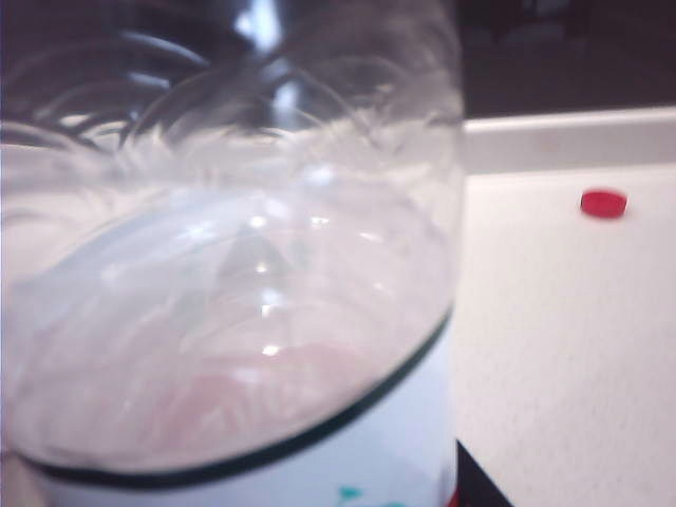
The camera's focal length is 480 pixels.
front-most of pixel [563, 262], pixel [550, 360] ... Pixel [550, 360].
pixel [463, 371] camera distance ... 26.2 centimetres.
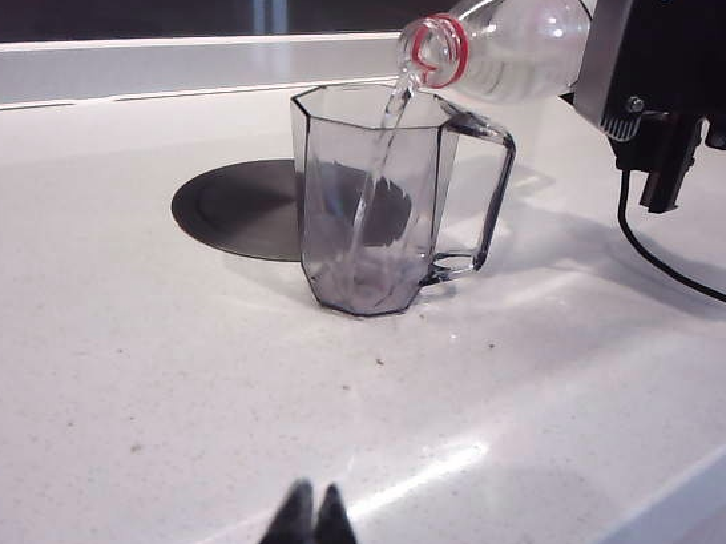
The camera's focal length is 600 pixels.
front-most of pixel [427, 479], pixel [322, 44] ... Pixel [427, 479].
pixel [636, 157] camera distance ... 31.7 centimetres.
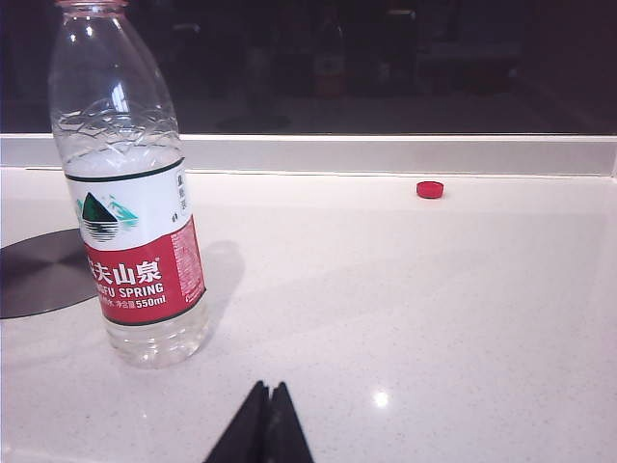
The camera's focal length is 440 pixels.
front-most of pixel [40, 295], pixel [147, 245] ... Pixel [147, 245].
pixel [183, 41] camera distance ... 64.1 centimetres.
